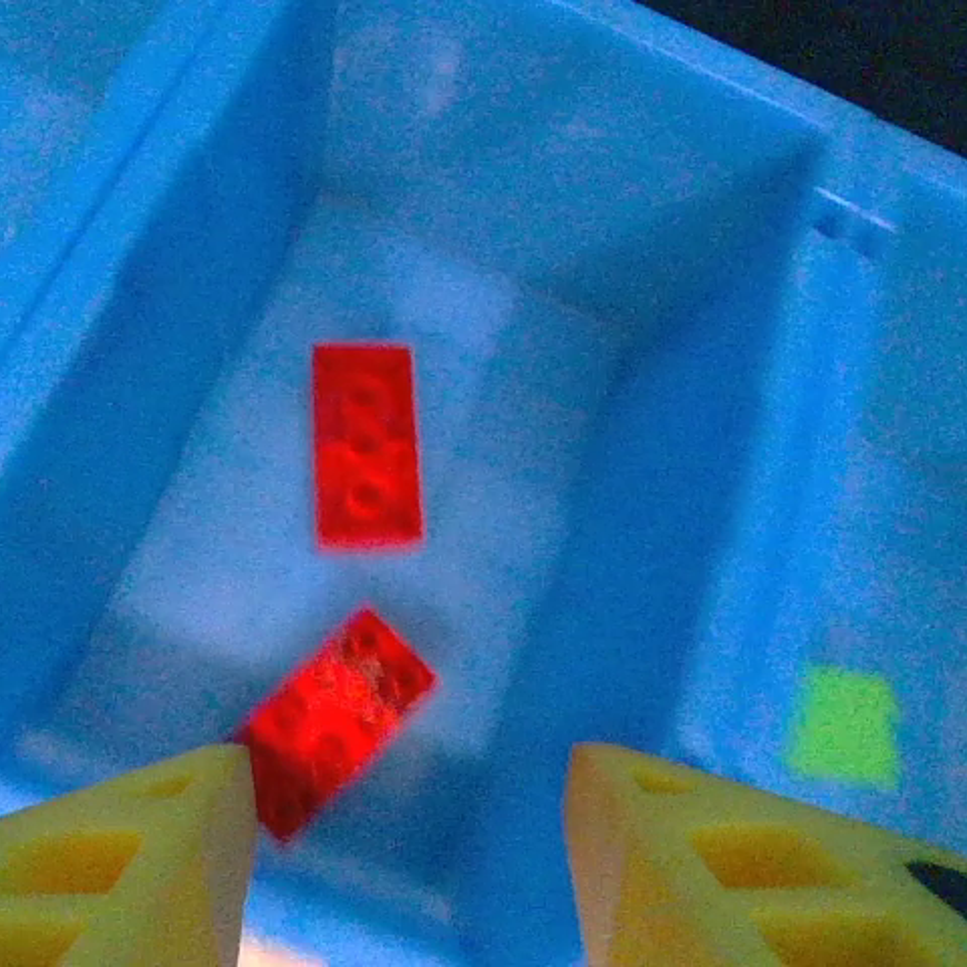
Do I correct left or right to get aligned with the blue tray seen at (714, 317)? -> Right.
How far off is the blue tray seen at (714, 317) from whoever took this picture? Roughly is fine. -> 0.22 meters.
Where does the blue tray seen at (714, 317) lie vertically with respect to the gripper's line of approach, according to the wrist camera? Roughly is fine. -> 0.02 meters up.
